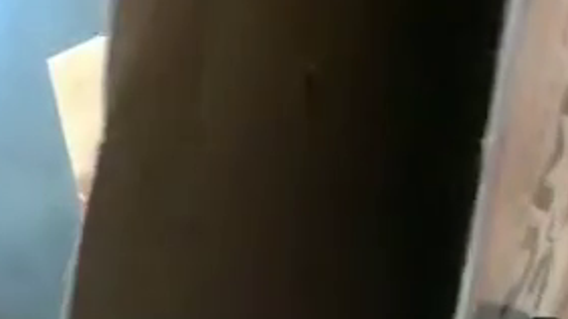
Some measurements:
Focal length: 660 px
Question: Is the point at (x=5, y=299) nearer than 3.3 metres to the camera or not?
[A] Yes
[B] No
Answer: [A] Yes

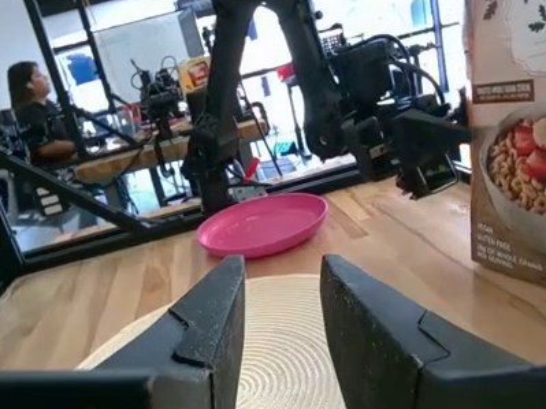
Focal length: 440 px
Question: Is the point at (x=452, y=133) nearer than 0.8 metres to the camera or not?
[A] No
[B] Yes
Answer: [B] Yes

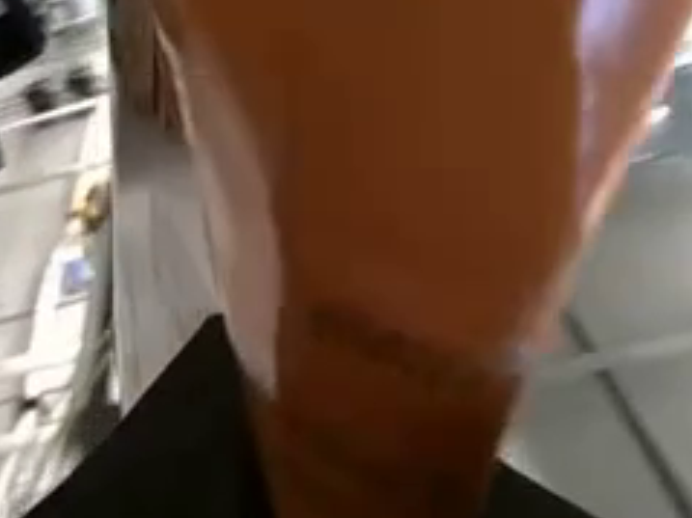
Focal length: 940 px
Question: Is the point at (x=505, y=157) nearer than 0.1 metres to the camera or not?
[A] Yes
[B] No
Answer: [A] Yes

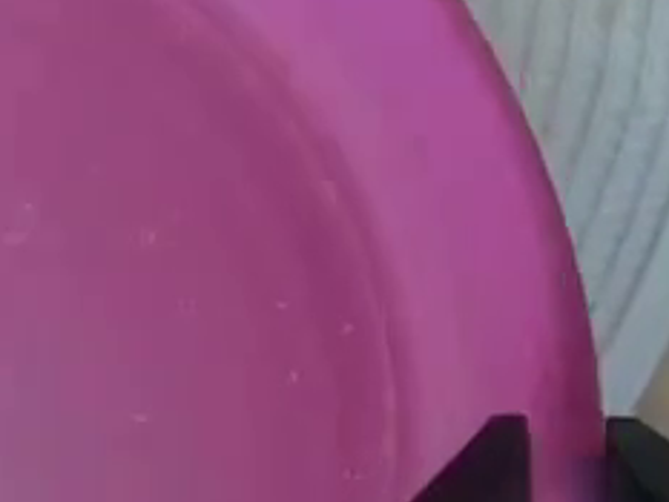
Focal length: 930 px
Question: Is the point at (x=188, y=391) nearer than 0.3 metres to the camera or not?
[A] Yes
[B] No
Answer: [A] Yes

